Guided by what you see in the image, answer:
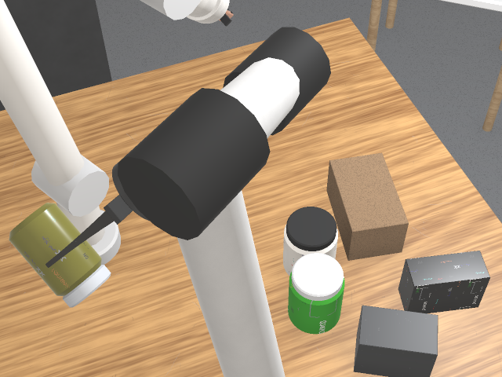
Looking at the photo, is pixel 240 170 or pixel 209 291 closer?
pixel 240 170

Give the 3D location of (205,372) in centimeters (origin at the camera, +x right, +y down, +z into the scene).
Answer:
(-6.7, 26.7, 113.2)

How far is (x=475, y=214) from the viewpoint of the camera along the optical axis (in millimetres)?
1305

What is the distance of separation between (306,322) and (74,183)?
0.390 meters

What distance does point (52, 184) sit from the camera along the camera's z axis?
1.117 metres

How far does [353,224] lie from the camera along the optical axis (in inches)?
47.13

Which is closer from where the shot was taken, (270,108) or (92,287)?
(270,108)

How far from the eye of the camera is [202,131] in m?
0.493

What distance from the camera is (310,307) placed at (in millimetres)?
1105

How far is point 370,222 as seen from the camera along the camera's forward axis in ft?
3.932

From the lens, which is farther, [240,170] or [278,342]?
[278,342]

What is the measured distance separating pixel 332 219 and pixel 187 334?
278 mm

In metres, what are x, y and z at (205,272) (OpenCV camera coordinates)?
(-0.033, 0.061, 0.564)

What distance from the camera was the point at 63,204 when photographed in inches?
43.92

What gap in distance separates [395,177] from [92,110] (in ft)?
1.902

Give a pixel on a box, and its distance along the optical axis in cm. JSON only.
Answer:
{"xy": [395, 342], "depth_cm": 106.4}

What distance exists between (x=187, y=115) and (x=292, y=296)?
2.159 ft

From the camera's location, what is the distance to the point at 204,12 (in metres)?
1.110
